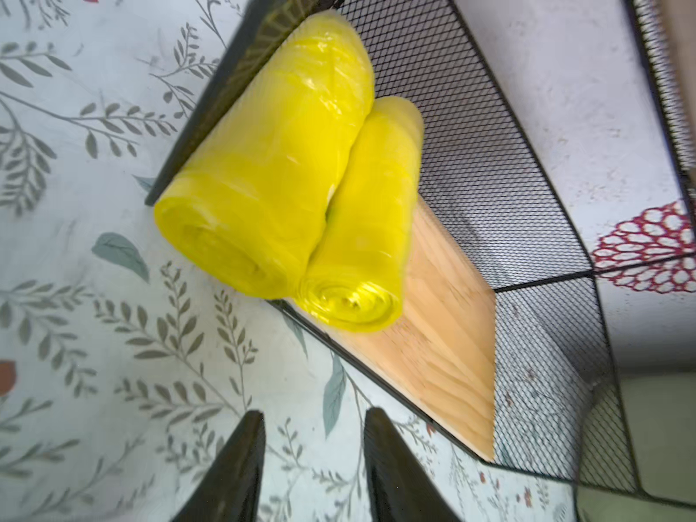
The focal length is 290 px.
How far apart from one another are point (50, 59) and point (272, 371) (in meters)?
0.149

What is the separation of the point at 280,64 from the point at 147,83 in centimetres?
6.5

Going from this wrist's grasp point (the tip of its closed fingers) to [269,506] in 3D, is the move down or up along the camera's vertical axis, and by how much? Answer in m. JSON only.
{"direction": "down", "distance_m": 0.046}

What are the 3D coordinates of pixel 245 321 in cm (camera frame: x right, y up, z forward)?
(-4.8, -2.6, 13.1)

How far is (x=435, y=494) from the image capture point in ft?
0.217

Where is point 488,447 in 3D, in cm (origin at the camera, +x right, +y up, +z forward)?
(10.3, -13.0, 22.8)

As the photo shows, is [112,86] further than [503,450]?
No

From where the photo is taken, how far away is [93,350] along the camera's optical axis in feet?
0.300

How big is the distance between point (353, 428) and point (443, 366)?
0.082 metres

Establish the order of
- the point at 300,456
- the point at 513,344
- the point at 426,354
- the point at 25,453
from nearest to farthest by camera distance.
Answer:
the point at 25,453
the point at 300,456
the point at 426,354
the point at 513,344

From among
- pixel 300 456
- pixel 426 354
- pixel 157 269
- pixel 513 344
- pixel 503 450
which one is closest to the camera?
pixel 157 269

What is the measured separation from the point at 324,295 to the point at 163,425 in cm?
7.4

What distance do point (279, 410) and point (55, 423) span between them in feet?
0.257

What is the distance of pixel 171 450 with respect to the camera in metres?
0.100

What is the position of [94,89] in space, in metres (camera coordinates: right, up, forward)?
(-0.104, 0.066, 0.109)

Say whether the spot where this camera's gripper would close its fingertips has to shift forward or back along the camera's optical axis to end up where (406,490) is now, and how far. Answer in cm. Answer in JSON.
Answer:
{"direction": "back", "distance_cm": 3.0}

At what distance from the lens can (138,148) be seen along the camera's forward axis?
0.383 feet

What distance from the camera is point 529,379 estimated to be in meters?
0.345

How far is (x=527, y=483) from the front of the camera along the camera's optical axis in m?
0.283

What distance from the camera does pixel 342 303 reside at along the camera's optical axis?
125mm

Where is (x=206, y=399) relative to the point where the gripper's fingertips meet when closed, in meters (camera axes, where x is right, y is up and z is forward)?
(-0.048, -0.002, 0.017)

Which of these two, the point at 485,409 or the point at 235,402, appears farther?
the point at 485,409

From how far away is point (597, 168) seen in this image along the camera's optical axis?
12.91 inches

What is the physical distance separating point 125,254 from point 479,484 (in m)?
0.272

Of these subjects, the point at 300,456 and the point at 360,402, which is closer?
the point at 300,456

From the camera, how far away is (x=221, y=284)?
5.03 inches

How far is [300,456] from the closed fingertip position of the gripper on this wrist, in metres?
0.055
